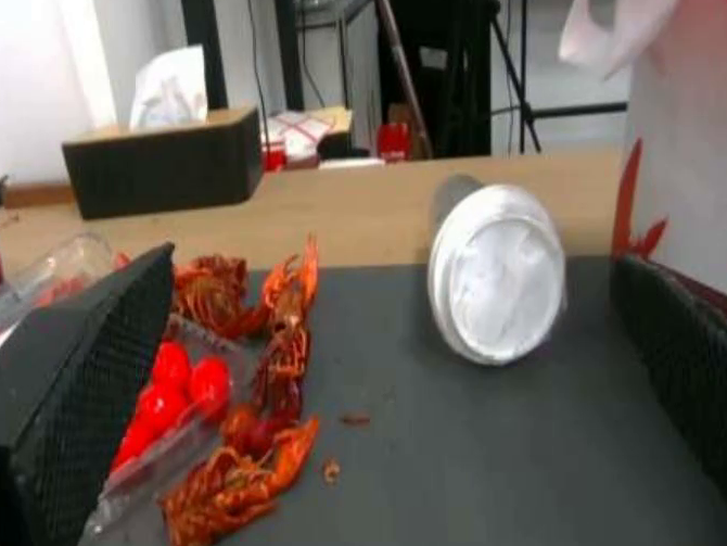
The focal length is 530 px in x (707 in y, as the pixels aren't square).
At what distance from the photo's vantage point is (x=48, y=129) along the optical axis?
712 mm

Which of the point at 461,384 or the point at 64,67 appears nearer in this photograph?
the point at 461,384

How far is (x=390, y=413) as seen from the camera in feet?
1.11

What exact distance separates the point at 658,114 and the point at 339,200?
0.38 metres

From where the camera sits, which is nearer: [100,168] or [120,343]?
[120,343]

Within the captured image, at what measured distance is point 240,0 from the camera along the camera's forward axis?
3.499 ft

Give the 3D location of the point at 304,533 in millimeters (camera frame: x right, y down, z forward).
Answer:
(-31, 100, 275)

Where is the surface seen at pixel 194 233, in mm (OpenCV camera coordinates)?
(-194, -33, 597)

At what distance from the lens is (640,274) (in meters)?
0.11

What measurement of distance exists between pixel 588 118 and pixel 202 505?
104.51 inches

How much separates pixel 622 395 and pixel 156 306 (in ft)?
0.98

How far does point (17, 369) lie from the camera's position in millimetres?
78

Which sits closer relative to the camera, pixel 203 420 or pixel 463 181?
pixel 203 420

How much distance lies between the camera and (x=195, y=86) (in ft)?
2.13

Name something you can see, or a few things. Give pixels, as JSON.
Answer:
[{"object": "clear white-lidded cup", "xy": [496, 282]}]

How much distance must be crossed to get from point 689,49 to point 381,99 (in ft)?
8.42

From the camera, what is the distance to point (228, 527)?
27.5 cm

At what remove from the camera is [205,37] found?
813 millimetres
